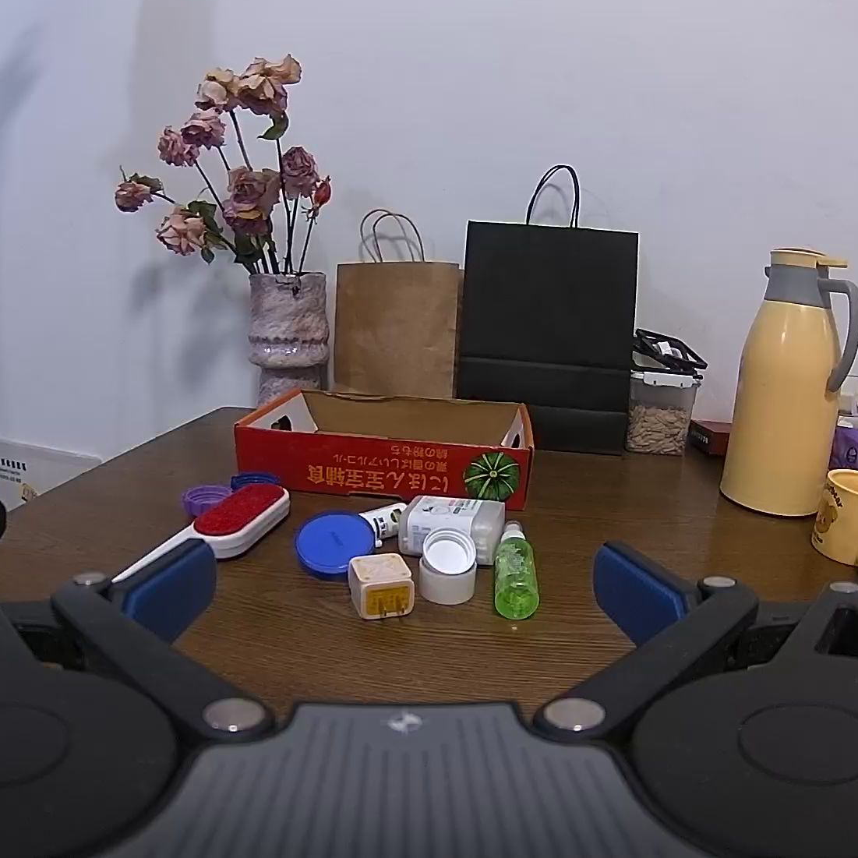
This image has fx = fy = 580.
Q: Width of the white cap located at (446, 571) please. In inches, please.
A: Approx. 1.6 in
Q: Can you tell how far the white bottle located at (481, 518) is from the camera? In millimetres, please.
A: Approx. 478 mm
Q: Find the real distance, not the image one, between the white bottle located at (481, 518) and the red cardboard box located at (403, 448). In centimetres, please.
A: Approx. 15.0 cm
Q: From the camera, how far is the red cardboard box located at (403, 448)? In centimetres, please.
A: Approx. 60.2 cm
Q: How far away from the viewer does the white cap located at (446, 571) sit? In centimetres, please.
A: Approx. 41.7 cm
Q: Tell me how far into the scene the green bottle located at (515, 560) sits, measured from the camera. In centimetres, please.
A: Approx. 42.8 cm
